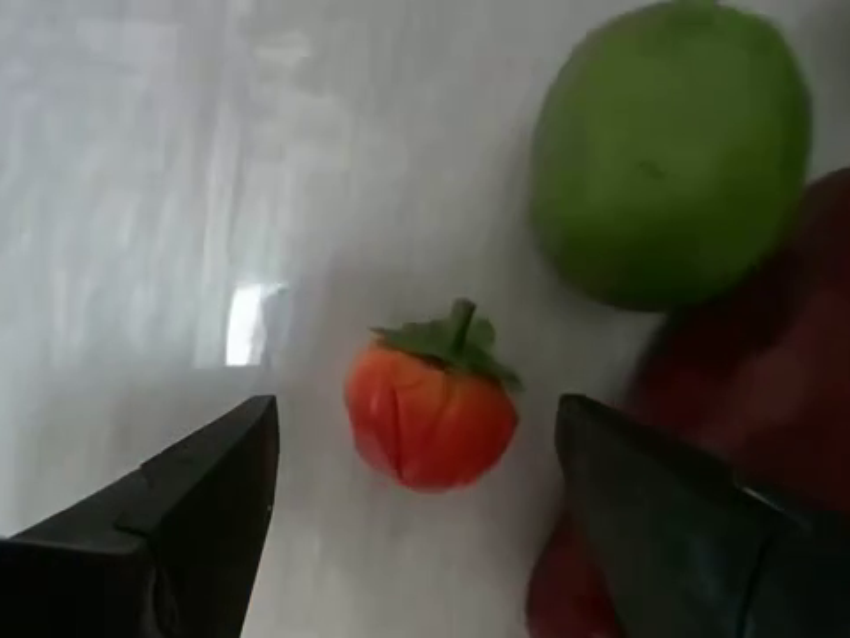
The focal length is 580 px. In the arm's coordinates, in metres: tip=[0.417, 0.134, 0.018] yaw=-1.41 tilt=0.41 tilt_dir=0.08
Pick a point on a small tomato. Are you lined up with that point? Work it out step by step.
Small tomato: at (432, 413)
Where the gripper would land: (418, 424)
Error right in the picture ≈ 0.001 m
Error up in the picture ≈ 0.003 m
Picture right, in the arm's axes = (cos(yaw), sin(yaw)) = (cos(-1.41), sin(-1.41)) = (0.160, -0.987)
Picture up, in the arm's axes = (-sin(yaw), cos(yaw)) = (0.987, 0.160)
Move = error right × picture right + error up × picture up = 0.001 × (0.160, -0.987) + 0.003 × (0.987, 0.160) = (0.003, -0.001) m
Target = tip + move = (0.417, 0.134) + (0.003, -0.001) = (0.420, 0.133) m
Length of the move = √(0.003² + (-0.001)²) = 0.003 m
Lined up (within 0.02 m)? 0.003 < 0.02, so yes
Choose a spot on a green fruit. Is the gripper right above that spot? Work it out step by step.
Green fruit: at (672, 151)
Where the gripper would land: (418, 424)
Error right in the picture ≈ 0.036 m
Error up in the picture ≈ 0.043 m
Picture right, in the arm's axes = (cos(yaw), sin(yaw)) = (cos(-1.41), sin(-1.41)) = (0.160, -0.987)
Picture up, in the arm's axes = (-sin(yaw), cos(yaw)) = (0.987, 0.160)
Move = error right × picture right + error up × picture up = 0.036 × (0.160, -0.987) + 0.043 × (0.987, 0.160) = (0.048, -0.029) m
Target = tip + move = (0.417, 0.134) + (0.048, -0.029) = (0.465, 0.105) m
Length of the move = √(0.048² + (-0.029)²) = 0.056 m
Lined up (within 0.02 m)? 0.056 ≥ 0.02, so no
